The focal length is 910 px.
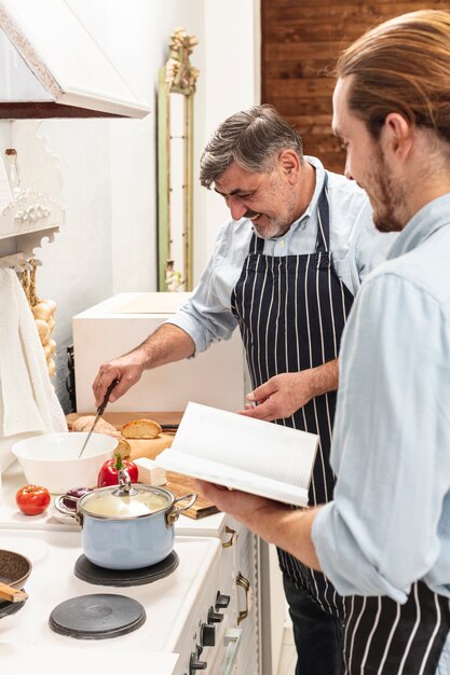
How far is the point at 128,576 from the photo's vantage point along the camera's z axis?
164cm

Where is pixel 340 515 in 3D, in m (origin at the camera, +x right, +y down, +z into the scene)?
(0.13, 0.20, 1.02)

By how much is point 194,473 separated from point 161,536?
1.63 feet

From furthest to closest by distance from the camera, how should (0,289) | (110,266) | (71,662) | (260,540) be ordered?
(110,266), (260,540), (0,289), (71,662)

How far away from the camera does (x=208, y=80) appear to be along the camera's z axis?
476 cm

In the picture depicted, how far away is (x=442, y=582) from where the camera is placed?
1093mm

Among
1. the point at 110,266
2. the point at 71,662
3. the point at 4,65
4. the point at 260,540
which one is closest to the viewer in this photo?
the point at 71,662

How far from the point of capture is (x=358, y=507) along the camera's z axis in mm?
1004

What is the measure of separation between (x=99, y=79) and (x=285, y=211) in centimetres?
66

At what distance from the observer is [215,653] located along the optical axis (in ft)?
5.99

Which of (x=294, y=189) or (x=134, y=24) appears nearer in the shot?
(x=294, y=189)

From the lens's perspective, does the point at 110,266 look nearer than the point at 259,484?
No

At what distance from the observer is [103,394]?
236 cm

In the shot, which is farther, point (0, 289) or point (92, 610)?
point (0, 289)

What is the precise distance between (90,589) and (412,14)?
3.54 feet

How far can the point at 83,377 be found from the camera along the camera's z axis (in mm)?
2738

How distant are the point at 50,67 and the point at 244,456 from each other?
729 mm

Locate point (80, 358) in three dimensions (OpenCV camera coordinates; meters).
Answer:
(-0.43, 0.06, 2.73)

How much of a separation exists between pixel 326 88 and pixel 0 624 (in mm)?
4912

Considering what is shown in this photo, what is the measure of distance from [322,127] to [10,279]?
403cm

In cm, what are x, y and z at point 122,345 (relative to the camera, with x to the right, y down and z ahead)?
(-31, 2, 272)

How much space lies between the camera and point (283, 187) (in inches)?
89.3

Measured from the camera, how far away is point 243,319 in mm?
2393
